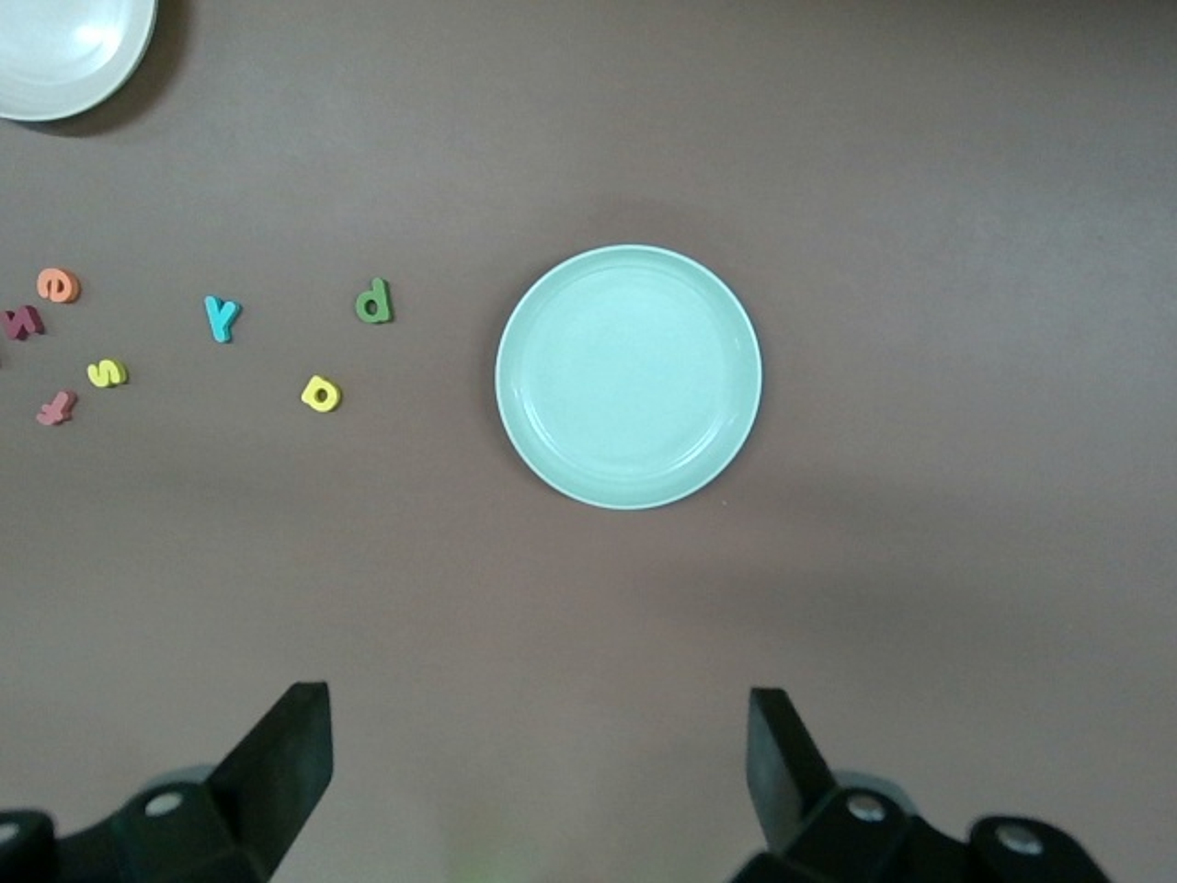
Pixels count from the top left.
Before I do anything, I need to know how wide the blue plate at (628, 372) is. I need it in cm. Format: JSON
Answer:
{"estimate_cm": 19.7}
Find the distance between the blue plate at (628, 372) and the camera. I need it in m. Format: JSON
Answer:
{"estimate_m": 0.552}
